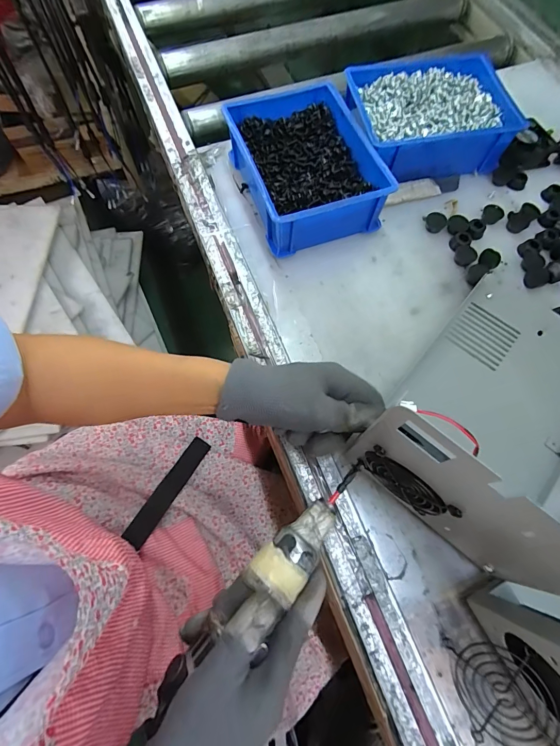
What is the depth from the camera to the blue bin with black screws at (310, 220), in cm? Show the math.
Edges: (291, 89), (334, 240)
Real span across the line of sight ~ 19.1 cm
Apparent span = sqrt((334 - 291)**2 + (240 - 89)**2) = 157 px
Focal length ~ 360 px
Distance from the camera = focal length * real span / apparent span = 360 * 19.1 / 157 = 43.8 cm
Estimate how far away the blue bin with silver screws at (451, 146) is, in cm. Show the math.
Edges: (357, 117), (525, 117)
Real span across the line of sight ~ 22.0 cm
Apparent span = 525 - 357 = 168 px
Distance from the camera = focal length * real span / apparent span = 360 * 22.0 / 168 = 47.1 cm
